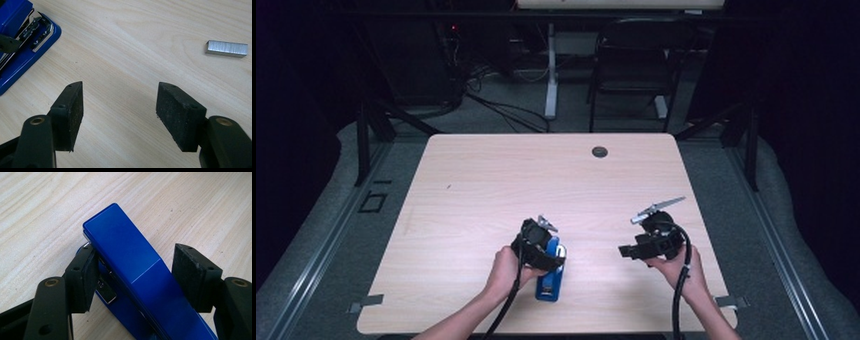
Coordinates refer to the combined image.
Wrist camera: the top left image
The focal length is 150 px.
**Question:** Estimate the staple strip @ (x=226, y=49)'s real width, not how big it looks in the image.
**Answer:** About 1.4 cm

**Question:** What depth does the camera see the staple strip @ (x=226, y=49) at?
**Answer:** About 15.9 cm

